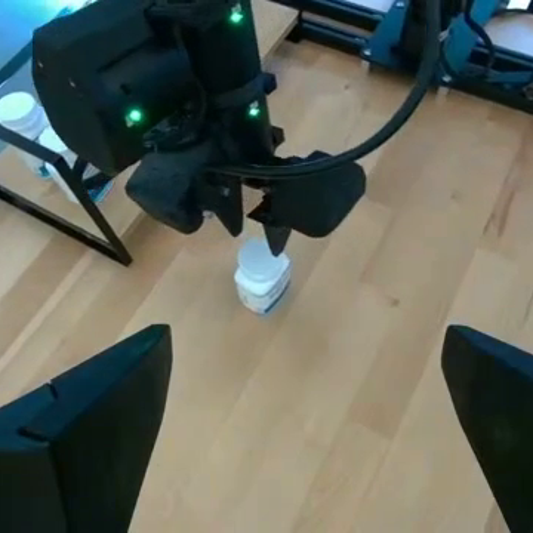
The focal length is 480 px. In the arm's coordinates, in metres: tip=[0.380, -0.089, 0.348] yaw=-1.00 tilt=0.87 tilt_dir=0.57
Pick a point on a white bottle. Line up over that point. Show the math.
White bottle: pixel (262, 274)
Spot straight below the gripper: (277, 496)
Error right in the image ≈ -0.011 m
Error up in the image ≈ 0.171 m
Image right, in the arm's axes = (cos(yaw), sin(yaw)) = (cos(-1.00), sin(-1.00)) = (0.540, -0.841)
Image up, in the arm's axes = (-sin(yaw), cos(yaw)) = (0.841, 0.540)
Move = error right × image right + error up × image up = -0.011 × (0.540, -0.841) + 0.171 × (0.841, 0.540) = (0.138, 0.102) m
New position = tip + move = (0.380, -0.089) + (0.138, 0.102) = (0.518, 0.013) m
Length of the move = √(0.138² + 0.102²) = 0.172 m
Lined up before moving (within 0.02 m)? 0.172 ≥ 0.02, so no
